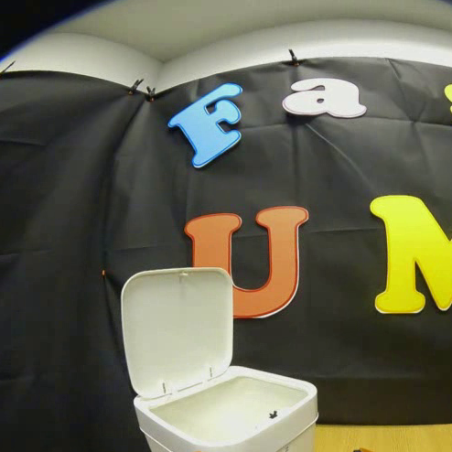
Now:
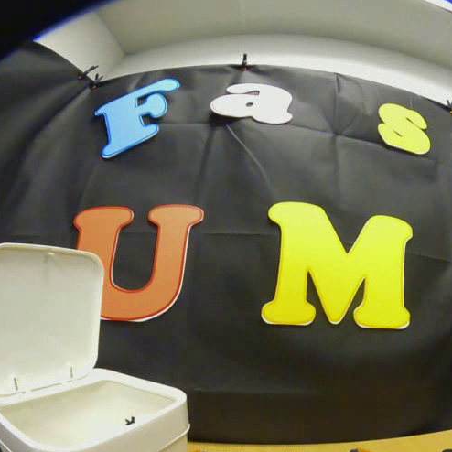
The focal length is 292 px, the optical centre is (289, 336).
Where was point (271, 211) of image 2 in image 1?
[372, 206]
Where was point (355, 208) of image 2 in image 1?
[450, 195]
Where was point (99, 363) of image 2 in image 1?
[233, 361]
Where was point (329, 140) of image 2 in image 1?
[409, 128]
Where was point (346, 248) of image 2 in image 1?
[448, 236]
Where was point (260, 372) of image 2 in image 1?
[378, 359]
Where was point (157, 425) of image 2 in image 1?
[295, 416]
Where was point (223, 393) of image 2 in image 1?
[342, 380]
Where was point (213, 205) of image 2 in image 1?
[315, 204]
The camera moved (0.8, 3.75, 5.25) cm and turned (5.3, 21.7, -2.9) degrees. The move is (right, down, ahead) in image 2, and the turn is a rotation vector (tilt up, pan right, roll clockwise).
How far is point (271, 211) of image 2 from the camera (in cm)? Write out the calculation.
In image 1: (372, 206)
Lens distortion: too large to triangulate
Depth by eye ≈ 58.3 cm
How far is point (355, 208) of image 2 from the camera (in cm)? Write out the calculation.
In image 1: (450, 195)
Lens distortion: too large to triangulate
Depth by eye ≈ 61.0 cm
